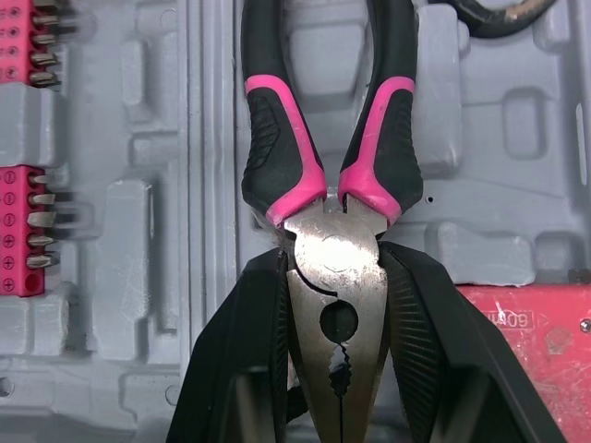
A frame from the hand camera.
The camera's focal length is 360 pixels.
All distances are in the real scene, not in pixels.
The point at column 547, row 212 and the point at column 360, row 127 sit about 7 cm from each other.
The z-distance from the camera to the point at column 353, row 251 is 9 cm.
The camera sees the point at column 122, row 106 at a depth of 14 cm.
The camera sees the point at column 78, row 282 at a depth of 13 cm.
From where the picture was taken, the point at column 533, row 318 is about 11 cm away.
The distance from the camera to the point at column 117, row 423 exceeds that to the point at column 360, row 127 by 3 cm.
